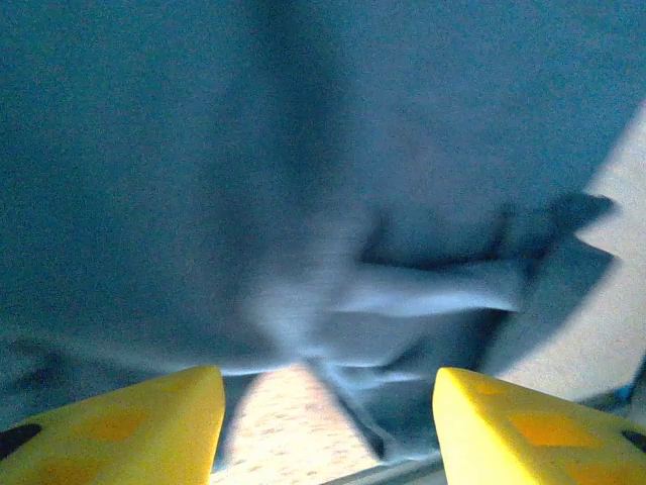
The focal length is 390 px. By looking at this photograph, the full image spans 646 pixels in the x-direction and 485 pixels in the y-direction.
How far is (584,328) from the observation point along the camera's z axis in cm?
41.8

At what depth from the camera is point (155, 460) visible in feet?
0.196

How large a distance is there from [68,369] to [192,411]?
108 mm

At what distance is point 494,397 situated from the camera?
7.3cm

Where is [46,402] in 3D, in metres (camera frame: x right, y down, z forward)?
(-0.107, 0.062, 0.150)

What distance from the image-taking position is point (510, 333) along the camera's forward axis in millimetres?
229

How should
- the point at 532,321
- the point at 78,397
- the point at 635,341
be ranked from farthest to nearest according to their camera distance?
the point at 635,341 > the point at 532,321 > the point at 78,397

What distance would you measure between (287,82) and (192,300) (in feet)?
0.328

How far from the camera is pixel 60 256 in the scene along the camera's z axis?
5.40 inches

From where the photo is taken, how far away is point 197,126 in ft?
0.482

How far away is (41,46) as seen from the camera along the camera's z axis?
118 millimetres

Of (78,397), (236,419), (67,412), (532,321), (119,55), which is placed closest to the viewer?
(67,412)

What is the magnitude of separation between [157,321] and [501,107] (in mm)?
223

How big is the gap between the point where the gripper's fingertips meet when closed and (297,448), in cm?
16.8

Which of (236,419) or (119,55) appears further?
(236,419)

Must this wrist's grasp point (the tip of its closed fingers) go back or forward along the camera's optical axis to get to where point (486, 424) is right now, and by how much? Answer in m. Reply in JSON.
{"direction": "back", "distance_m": 0.029}

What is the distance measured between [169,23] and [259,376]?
0.161 m

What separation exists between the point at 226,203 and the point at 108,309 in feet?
0.202

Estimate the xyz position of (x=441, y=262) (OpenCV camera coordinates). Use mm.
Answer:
(75, 13, 249)

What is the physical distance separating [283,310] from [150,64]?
120 mm

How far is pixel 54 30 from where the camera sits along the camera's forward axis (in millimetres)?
118

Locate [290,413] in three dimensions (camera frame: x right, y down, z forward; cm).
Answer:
(-1.9, 9.7, 22.2)

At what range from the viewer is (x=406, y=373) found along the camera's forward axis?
22.6cm

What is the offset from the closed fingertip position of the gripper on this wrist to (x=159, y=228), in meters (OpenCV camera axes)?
(-0.064, -0.039, 0.059)

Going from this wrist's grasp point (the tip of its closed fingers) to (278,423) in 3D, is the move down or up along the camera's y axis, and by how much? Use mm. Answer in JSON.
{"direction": "down", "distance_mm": 68}

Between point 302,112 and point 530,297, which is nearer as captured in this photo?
point 302,112

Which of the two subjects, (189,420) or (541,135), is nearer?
(189,420)
